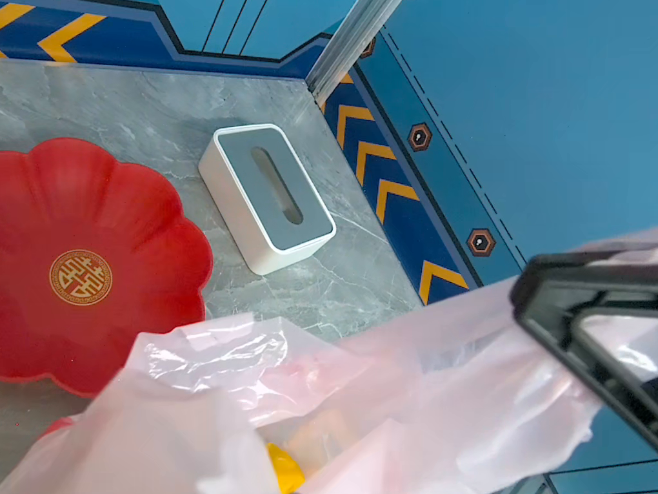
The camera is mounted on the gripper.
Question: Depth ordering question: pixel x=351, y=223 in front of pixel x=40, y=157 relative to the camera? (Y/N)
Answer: N

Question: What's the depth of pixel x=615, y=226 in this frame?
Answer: 619 millimetres

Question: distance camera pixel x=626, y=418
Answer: 128 millimetres

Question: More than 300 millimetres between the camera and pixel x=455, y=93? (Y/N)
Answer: Y

